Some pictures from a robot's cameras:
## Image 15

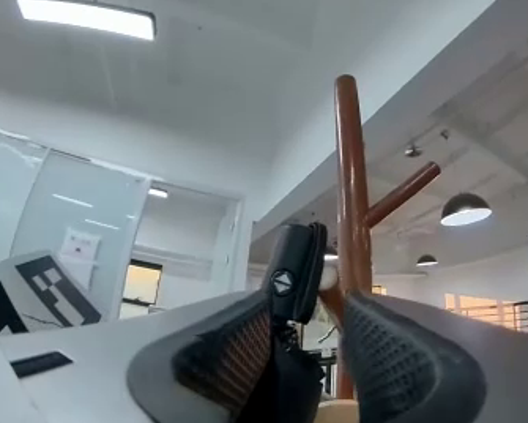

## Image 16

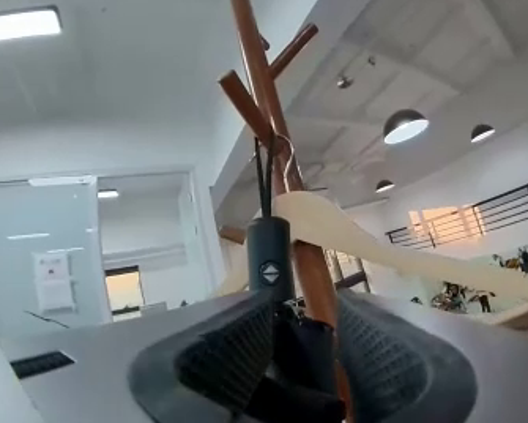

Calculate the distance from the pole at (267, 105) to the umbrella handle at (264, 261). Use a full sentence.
Going straight from the pole at (267, 105) to the umbrella handle at (264, 261) covers 0.18 m.
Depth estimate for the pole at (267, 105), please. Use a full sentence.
From the viewpoint of this photo, the pole at (267, 105) is 0.26 m away.
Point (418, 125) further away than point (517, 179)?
No
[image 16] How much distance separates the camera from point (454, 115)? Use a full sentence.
Point (454, 115) sits 3.88 m from the camera.
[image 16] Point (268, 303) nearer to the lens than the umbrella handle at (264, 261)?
Yes
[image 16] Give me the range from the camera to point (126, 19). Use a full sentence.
Looking through the camera, point (126, 19) is about 1.79 m away.
